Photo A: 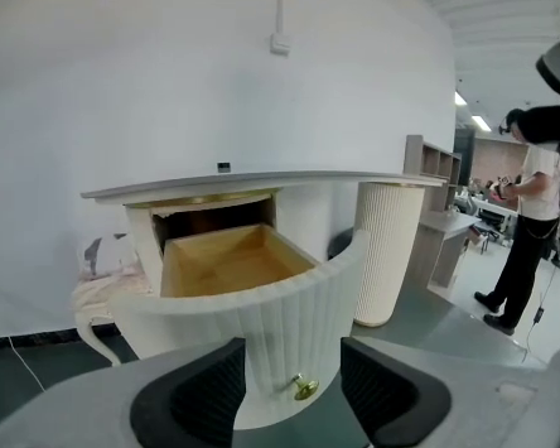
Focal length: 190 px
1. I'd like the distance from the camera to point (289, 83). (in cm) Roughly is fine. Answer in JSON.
{"answer_cm": 81}
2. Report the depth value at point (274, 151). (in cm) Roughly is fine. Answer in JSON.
{"answer_cm": 87}
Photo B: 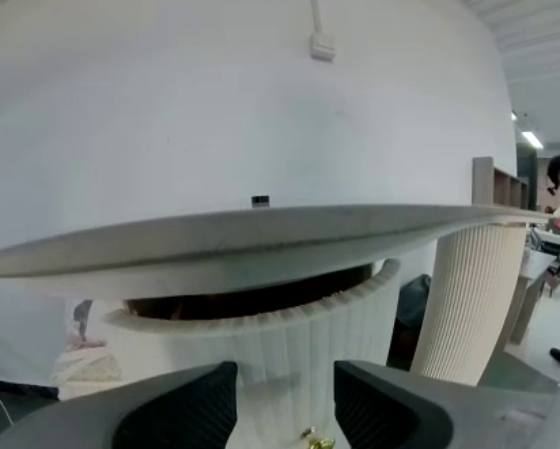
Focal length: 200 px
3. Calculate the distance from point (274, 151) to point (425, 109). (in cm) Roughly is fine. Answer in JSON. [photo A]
{"answer_cm": 140}
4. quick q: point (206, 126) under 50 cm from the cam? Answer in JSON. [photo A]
{"answer": false}
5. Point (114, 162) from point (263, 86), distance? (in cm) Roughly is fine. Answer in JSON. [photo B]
{"answer_cm": 52}
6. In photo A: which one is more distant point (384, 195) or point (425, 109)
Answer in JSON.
{"answer": "point (425, 109)"}
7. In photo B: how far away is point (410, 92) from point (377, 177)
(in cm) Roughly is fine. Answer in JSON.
{"answer_cm": 49}
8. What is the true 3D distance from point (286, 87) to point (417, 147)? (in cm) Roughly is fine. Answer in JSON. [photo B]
{"answer_cm": 62}
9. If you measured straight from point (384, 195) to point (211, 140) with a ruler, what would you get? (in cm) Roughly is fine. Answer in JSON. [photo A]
{"answer_cm": 73}
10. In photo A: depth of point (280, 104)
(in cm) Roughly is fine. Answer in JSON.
{"answer_cm": 83}
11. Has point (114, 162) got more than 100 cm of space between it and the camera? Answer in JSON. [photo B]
{"answer": false}
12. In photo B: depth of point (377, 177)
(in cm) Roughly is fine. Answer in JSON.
{"answer_cm": 77}
